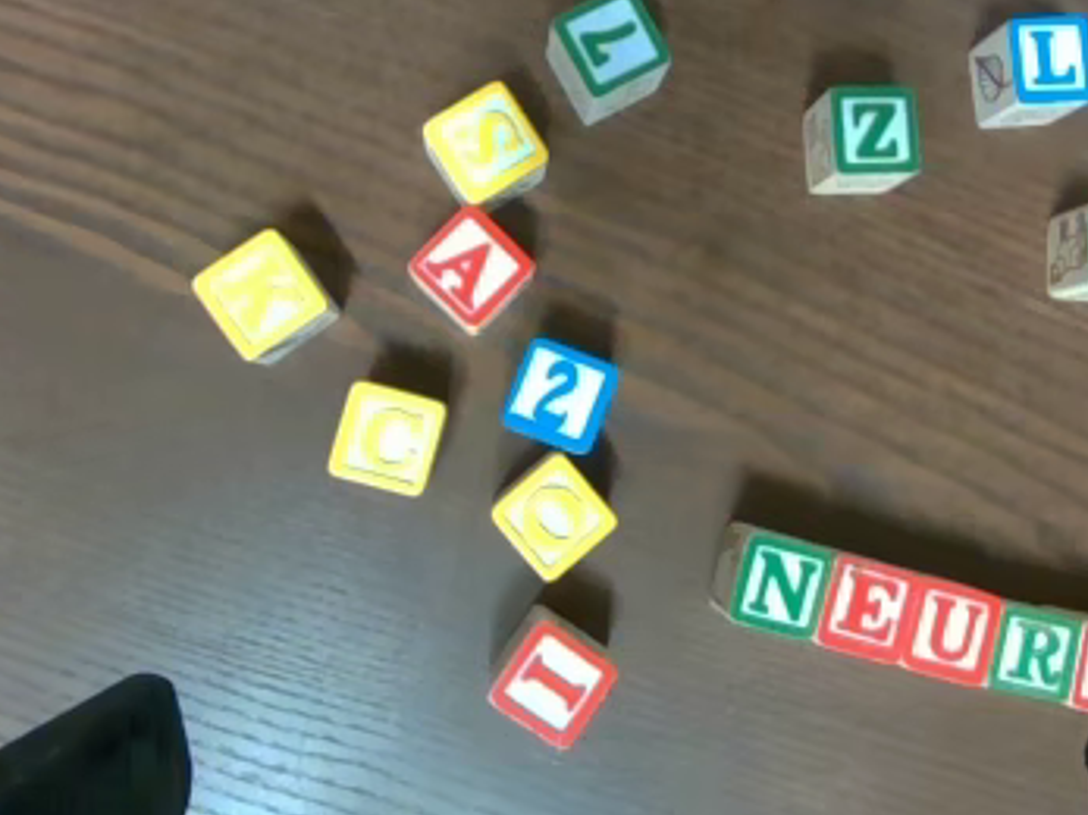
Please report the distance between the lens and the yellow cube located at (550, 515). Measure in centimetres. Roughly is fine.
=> From the lens, the yellow cube located at (550, 515) is about 32 centimetres away.
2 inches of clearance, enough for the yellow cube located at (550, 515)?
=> yes
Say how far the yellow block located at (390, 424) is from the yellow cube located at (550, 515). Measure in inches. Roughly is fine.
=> distance from the yellow block located at (390, 424) to the yellow cube located at (550, 515) is roughly 2 inches
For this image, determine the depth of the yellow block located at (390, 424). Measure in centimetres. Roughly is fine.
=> The yellow block located at (390, 424) lies at roughly 31 centimetres from the camera.
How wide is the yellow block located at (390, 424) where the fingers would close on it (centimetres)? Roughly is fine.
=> From the image, the width of the yellow block located at (390, 424) is estimated at 3 centimetres.
